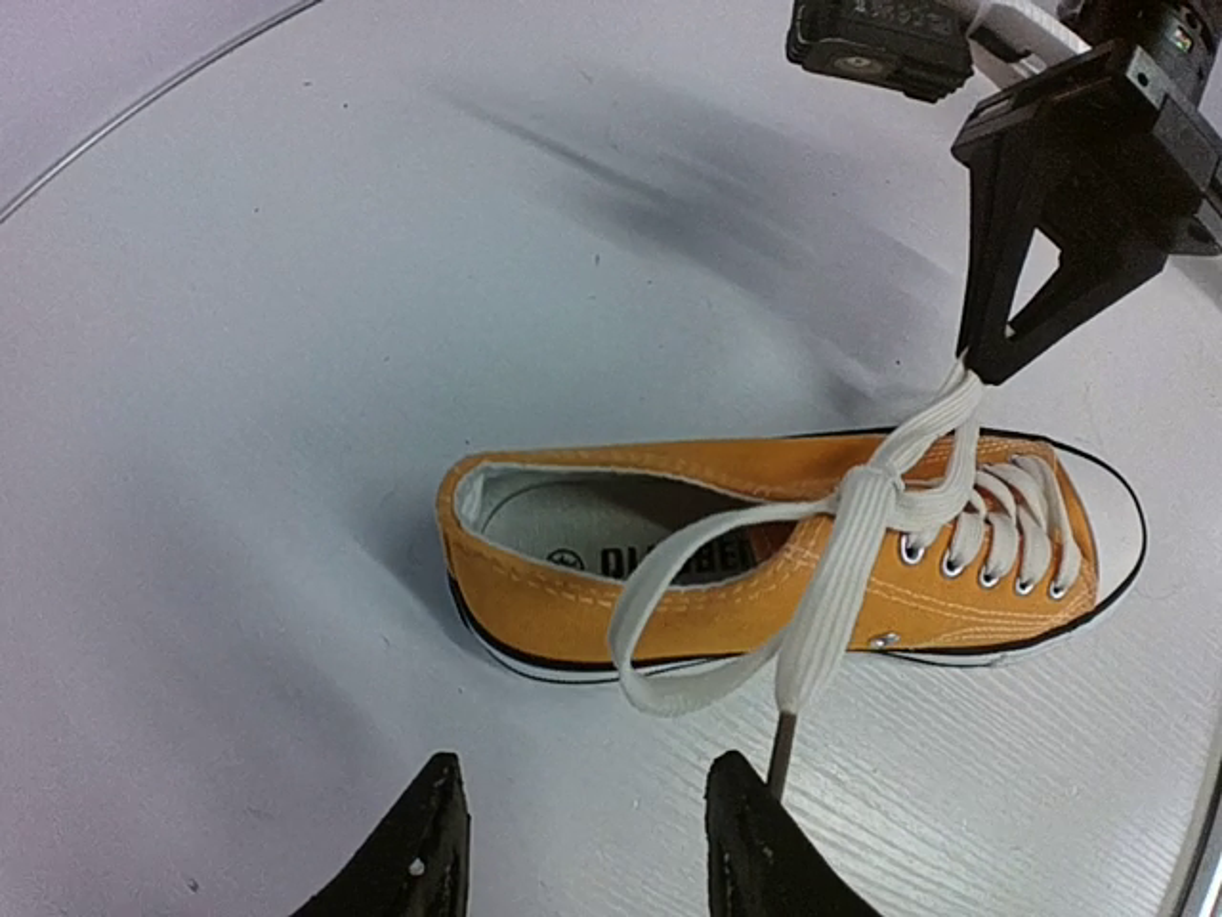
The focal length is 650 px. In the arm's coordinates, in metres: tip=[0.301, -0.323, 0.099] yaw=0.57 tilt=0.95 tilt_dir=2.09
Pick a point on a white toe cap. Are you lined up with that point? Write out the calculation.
White toe cap: at (1114, 511)
Spot straight below the gripper: (574, 775)
Offset right in the picture ≈ 0.187 m
Offset up in the picture ≈ 0.066 m
Picture right, in the arm's axes = (cos(yaw), sin(yaw)) = (cos(0.57), sin(0.57)) = (0.842, 0.540)
Picture up, in the arm's axes = (-sin(yaw), cos(yaw)) = (-0.540, 0.842)
Move = offset right × picture right + offset up × picture up = 0.187 × (0.842, 0.540) + 0.066 × (-0.540, 0.842) = (0.122, 0.157) m
Goal = tip + move = (0.301, -0.323) + (0.122, 0.157) = (0.423, -0.166) m
Length of the move = √(0.122² + 0.157²) = 0.199 m
Lined up (within 0.02 m)? 0.199 ≥ 0.02, so no
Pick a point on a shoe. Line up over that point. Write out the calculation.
Shoe: at (919, 543)
Spot straight below the gripper: (574, 775)
Offset right in the picture ≈ 0.086 m
Offset up in the picture ≈ 0.052 m
Picture right, in the arm's axes = (cos(yaw), sin(yaw)) = (cos(0.57), sin(0.57)) = (0.842, 0.540)
Picture up, in the arm's axes = (-sin(yaw), cos(yaw)) = (-0.540, 0.842)
Move = offset right × picture right + offset up × picture up = 0.086 × (0.842, 0.540) + 0.052 × (-0.540, 0.842) = (0.044, 0.090) m
Goal = tip + move = (0.301, -0.323) + (0.044, 0.090) = (0.345, -0.233) m
Length of the move = √(0.044² + 0.090²) = 0.100 m
Lined up already (within 0.02 m)? 0.100 ≥ 0.02, so no
